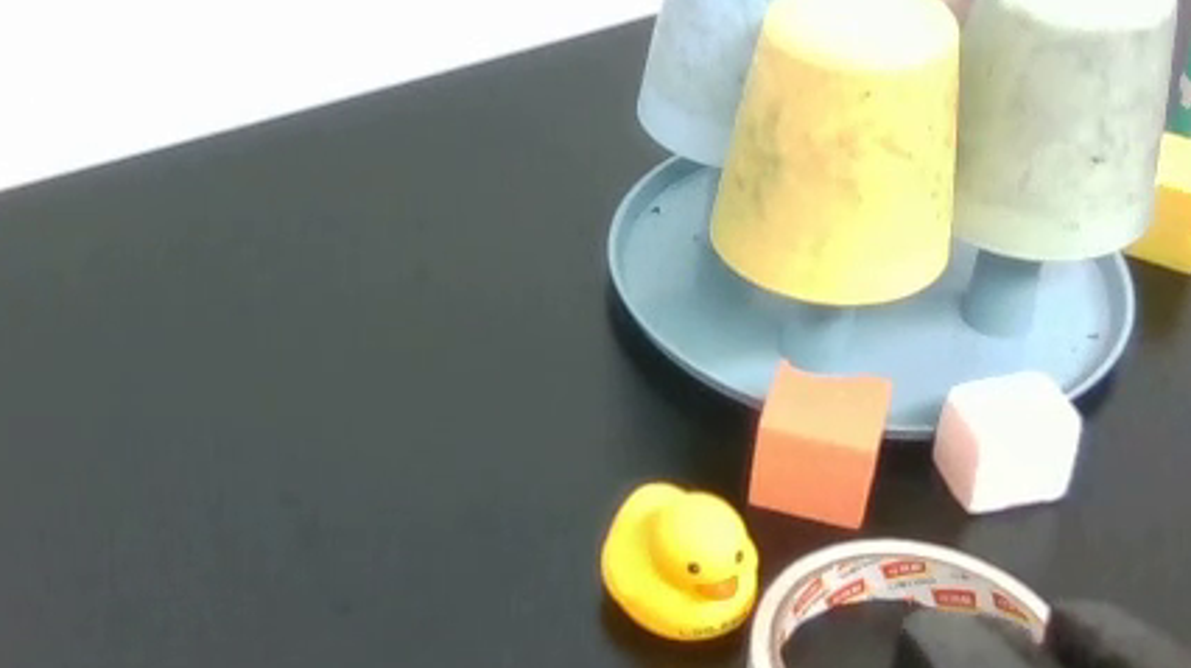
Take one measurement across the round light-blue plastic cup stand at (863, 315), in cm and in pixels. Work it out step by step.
True size: about 18.4 cm
Edge pixels: (606, 259), (1112, 370)
Size in pixels = sqrt((1112 - 606)^2 + (370 - 259)^2) = 518 px
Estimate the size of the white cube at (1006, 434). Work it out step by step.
True size: about 4.1 cm
Edge pixels: (997, 379), (1019, 503)
Size in pixels = sqrt((1019 - 997)^2 + (503 - 379)^2) = 126 px
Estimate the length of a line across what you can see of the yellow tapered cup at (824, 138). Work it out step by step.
True size: about 7.1 cm
Edge pixels: (733, 133), (953, 147)
Size in pixels = sqrt((953 - 733)^2 + (147 - 133)^2) = 220 px
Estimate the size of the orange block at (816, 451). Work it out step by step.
True size: about 4.8 cm
Edge pixels: (802, 515), (833, 376)
Size in pixels = sqrt((833 - 802)^2 + (515 - 376)^2) = 142 px
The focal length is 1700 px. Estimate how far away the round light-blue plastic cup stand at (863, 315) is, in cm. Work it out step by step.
Distance from the camera = focal length * true size / size in pixels = 1700 * 18.4 / 518 = 60.4 cm
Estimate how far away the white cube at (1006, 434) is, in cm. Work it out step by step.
Distance from the camera = focal length * true size / size in pixels = 1700 * 4.1 / 126 = 55.3 cm
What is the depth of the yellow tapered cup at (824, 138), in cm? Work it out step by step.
Distance from the camera = focal length * true size / size in pixels = 1700 * 7.1 / 220 = 54.9 cm
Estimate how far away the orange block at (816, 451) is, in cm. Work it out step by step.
Distance from the camera = focal length * true size / size in pixels = 1700 * 4.8 / 142 = 57.5 cm
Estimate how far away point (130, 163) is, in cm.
72.0
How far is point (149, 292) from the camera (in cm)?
65.0
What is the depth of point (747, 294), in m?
0.642
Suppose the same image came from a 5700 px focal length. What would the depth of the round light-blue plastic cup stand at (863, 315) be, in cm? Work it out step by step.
Distance from the camera = focal length * true size / size in pixels = 5700 * 18.4 / 518 = 202.5 cm
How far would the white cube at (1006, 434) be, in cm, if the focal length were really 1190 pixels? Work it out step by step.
Distance from the camera = focal length * true size / size in pixels = 1190 * 4.1 / 126 = 38.7 cm
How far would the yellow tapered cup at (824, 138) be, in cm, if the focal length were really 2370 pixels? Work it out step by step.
Distance from the camera = focal length * true size / size in pixels = 2370 * 7.1 / 220 = 76.5 cm
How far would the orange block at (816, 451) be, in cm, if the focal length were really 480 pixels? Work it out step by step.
Distance from the camera = focal length * true size / size in pixels = 480 * 4.8 / 142 = 16.2 cm
